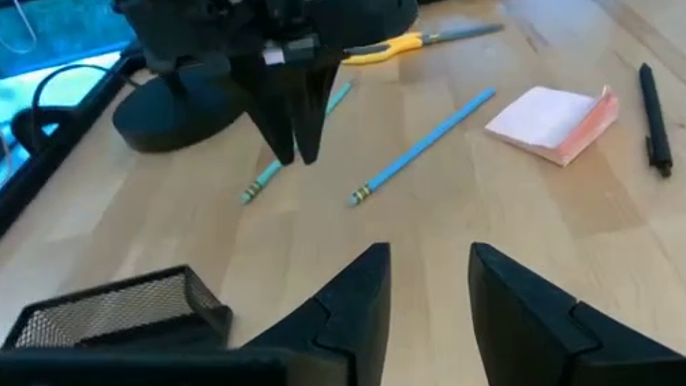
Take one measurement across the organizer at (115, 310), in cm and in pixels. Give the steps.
Real span ≈ 13.8 cm
Edges: (21, 314), (225, 305)
Apparent span = √((225 - 21)² + (314 - 305)²) = 204 px
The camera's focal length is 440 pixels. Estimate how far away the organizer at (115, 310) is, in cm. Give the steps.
Distance = focal length · real span / apparent span = 440 · 13.8 / 204 = 29.8 cm
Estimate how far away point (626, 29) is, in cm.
44.9
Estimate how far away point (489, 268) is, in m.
0.089
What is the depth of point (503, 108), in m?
0.393
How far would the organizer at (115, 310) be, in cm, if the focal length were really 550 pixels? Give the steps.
Distance = focal length · real span / apparent span = 550 · 13.8 / 204 = 37.2 cm
